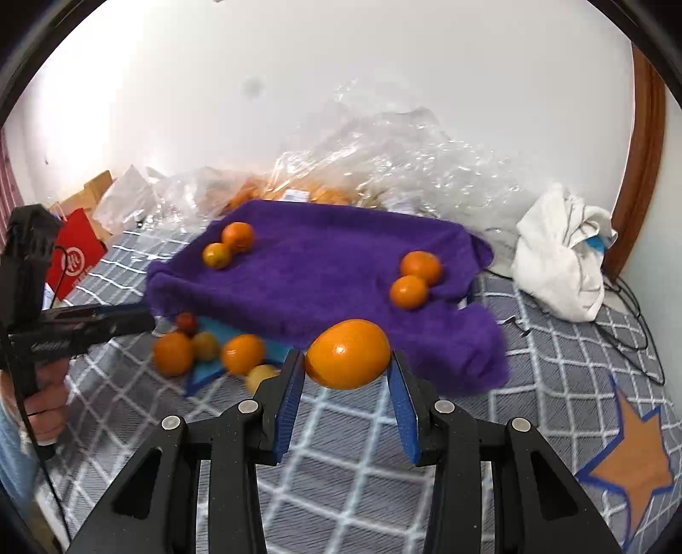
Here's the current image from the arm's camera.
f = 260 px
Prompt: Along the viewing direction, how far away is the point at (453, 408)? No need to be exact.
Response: The point at (453, 408) sits about 75 mm away.

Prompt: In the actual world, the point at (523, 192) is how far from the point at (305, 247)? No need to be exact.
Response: My estimate is 361 mm.

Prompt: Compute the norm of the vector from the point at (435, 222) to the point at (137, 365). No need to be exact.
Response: Roughly 382 mm in a straight line.

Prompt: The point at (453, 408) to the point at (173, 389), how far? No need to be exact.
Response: 215 mm or so.

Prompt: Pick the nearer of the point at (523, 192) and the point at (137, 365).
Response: The point at (137, 365), I think.

